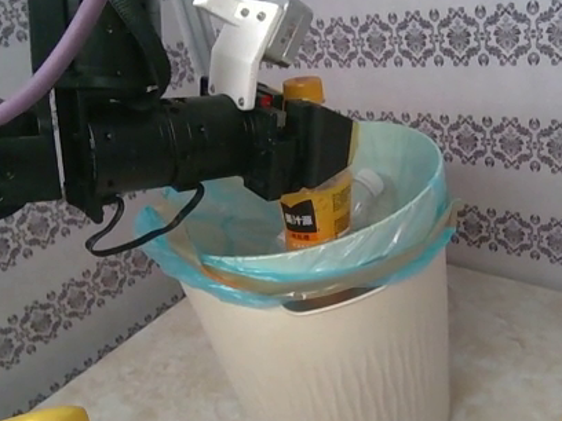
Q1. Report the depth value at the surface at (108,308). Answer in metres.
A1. 0.895 metres or so.

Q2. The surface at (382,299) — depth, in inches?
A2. Looks like 16.0 inches.

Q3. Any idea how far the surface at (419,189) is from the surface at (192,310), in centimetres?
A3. Close to 48.1 centimetres.

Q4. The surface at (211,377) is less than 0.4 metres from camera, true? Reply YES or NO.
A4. NO

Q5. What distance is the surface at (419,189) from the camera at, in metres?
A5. 0.521 metres.

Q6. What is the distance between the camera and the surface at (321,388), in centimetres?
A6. 44.2 centimetres, roughly.

